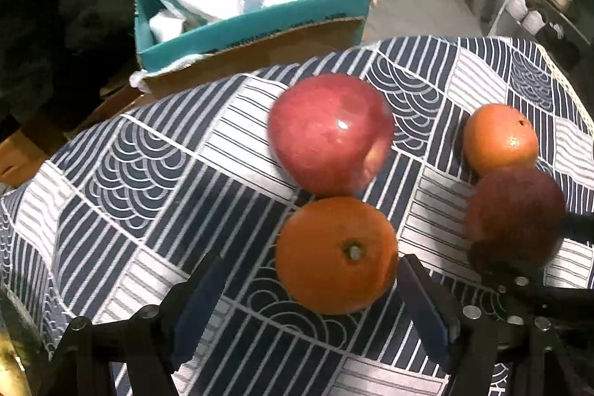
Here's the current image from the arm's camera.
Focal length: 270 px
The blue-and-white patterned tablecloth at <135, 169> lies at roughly 16.6 cm from the camera.
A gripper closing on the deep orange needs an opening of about 6.0 cm.
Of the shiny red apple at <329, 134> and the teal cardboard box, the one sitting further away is the teal cardboard box.
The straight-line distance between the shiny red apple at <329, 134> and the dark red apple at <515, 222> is 11.0 cm.
